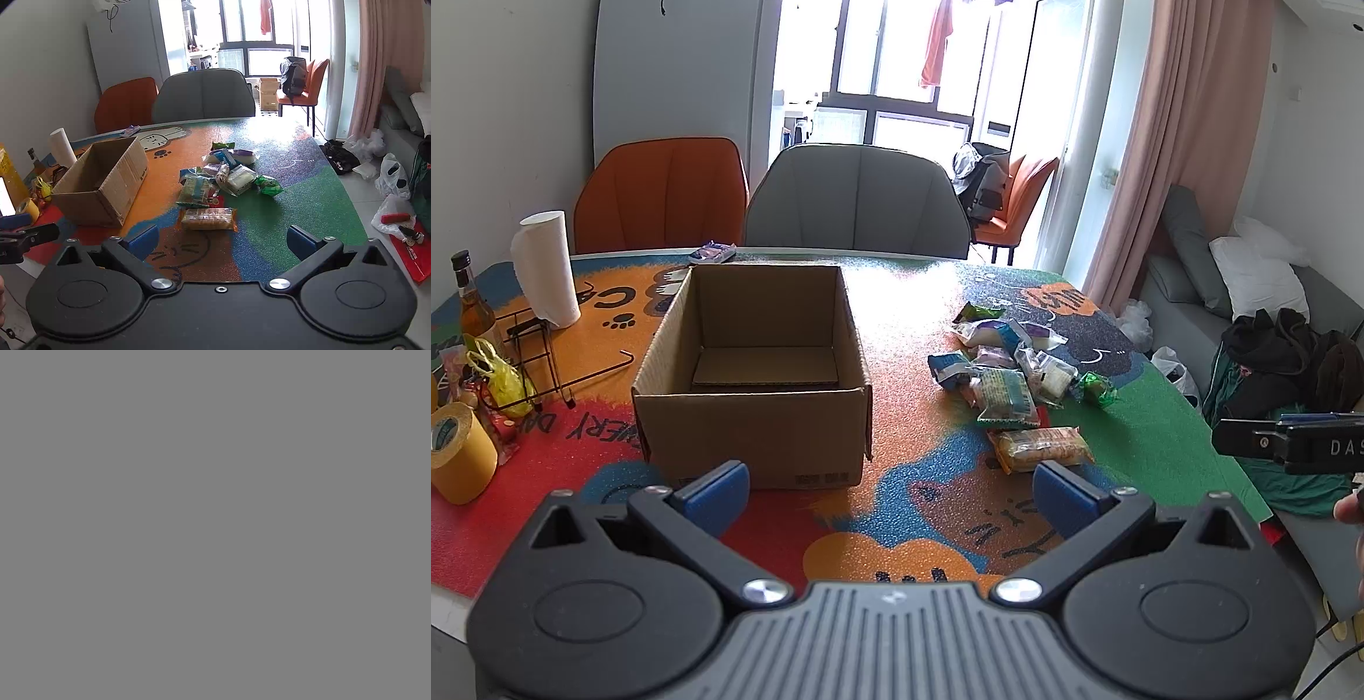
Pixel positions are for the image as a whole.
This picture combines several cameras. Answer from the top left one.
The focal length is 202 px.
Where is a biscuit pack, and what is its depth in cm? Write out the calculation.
Pixel: (207, 218)
Opposite edges: (178, 217), (235, 220)
Apparent span = √((235 − 178)² + (220 − 217)²) = 57 px
Real span ≈ 10.1 cm
Depth = focal length × real span / apparent span = 202 × 10.1 / 57 = 35.8 cm
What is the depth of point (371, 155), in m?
1.545
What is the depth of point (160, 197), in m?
0.416
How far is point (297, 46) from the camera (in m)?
2.514
